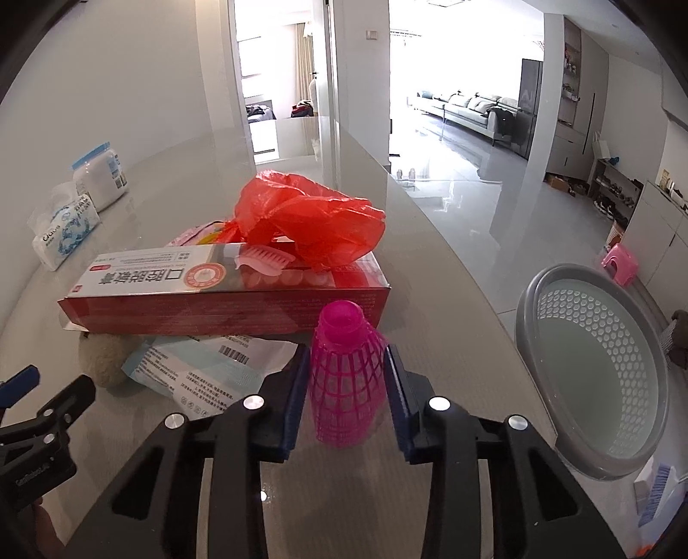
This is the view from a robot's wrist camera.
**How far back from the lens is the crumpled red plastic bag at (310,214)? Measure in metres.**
Maybe 0.119 metres.

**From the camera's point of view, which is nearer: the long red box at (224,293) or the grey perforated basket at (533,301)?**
That's the long red box.

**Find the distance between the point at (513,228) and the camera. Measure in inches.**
Around 63.3 inches.

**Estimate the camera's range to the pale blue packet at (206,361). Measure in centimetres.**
About 13.5 centimetres.

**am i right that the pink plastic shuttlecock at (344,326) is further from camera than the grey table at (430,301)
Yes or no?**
no

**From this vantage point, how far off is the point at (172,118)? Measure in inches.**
50.6 inches from the camera.

